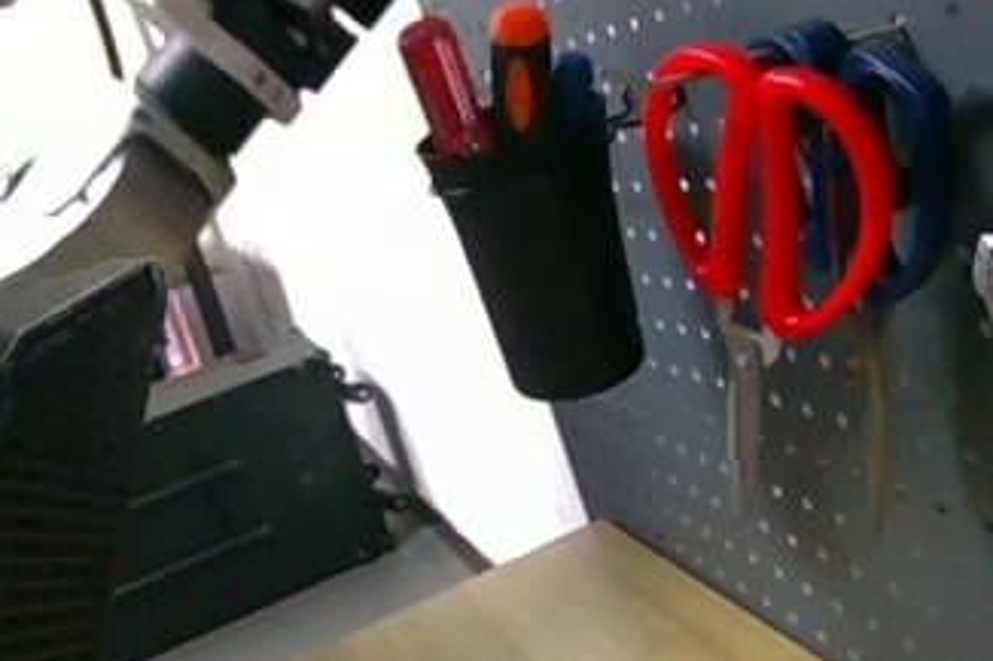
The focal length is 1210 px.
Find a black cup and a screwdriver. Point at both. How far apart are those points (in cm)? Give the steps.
Black cup: pixel (546, 266), depth ≈ 47.5 cm
Screwdriver: pixel (443, 83), depth ≈ 45.0 cm
Gap in the image plane ≈ 8.0 cm
Depth gap = 47.5 − 45.0 = 2.5 cm
Straight-line distance = √(gap in the image plane² + depth gap²) = √(8.0² + 2.5²) = 8.4 cm
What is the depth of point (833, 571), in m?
0.508
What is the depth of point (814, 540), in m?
0.513
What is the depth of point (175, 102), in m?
0.415
